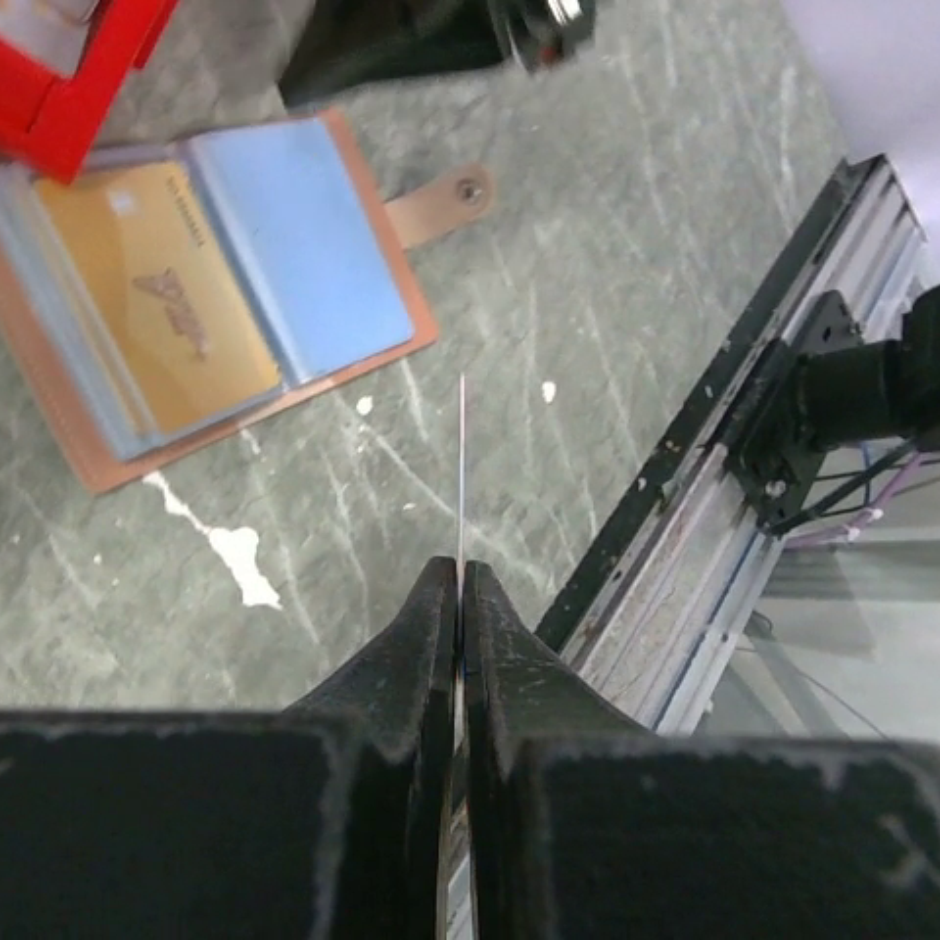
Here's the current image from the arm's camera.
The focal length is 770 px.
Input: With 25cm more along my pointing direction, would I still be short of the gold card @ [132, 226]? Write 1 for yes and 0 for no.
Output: 0
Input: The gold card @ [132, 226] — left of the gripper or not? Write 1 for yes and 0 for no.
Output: 1
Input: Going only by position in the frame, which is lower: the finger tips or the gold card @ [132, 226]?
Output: the finger tips
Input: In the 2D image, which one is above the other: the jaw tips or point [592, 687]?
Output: the jaw tips
